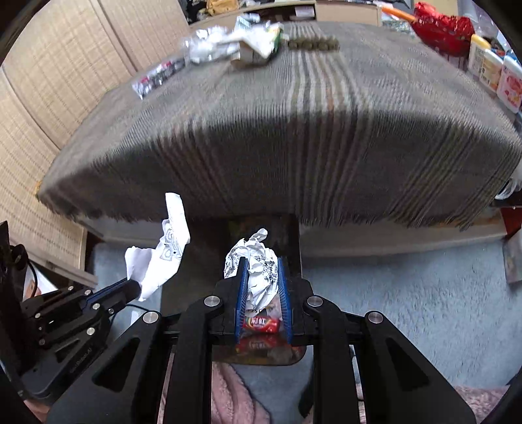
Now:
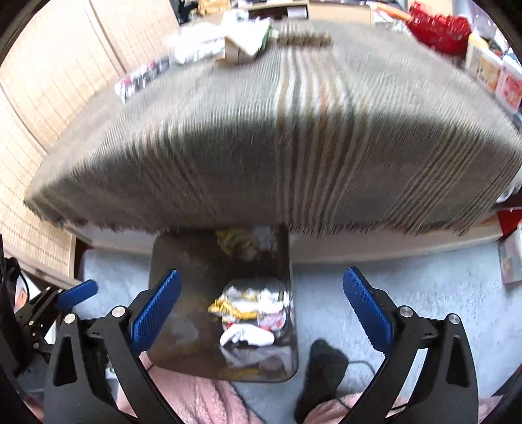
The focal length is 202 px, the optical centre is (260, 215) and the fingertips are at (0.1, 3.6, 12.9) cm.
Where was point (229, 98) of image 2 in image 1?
[247, 97]
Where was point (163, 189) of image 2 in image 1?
[183, 178]
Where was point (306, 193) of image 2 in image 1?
[315, 182]
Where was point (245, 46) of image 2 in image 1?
[260, 49]
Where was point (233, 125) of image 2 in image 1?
[252, 120]
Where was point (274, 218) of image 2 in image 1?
[285, 208]
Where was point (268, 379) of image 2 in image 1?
[275, 363]
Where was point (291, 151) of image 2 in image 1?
[302, 144]
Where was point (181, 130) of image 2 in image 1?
[205, 124]
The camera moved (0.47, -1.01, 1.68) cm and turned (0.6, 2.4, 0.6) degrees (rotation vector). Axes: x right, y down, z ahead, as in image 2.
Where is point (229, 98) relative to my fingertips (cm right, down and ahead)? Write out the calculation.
Same point in image 1: (247, 97)
Lens distortion: too large to triangulate
Depth ≈ 12.3 cm
Right of the camera ≈ -2.2 cm
Down from the camera ≈ -8.1 cm
Offset = (right, down, depth) − fingertips = (-2.2, -8.1, 12.3) − (0.1, 3.6, 12.9) = (-2.3, -11.7, -0.6) cm
Would the fingertips close on that exact spot? no
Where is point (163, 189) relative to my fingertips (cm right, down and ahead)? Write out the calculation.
Same point in image 1: (183, 178)
Lens distortion: too large to triangulate
Depth ≈ 17.6 cm
Right of the camera ≈ -9.3 cm
Down from the camera ≈ -2.5 cm
Offset = (right, down, depth) − fingertips = (-9.3, -2.5, 17.6) − (0.1, 3.6, 12.9) = (-9.4, -6.1, 4.7) cm
Would the fingertips close on that exact spot? no
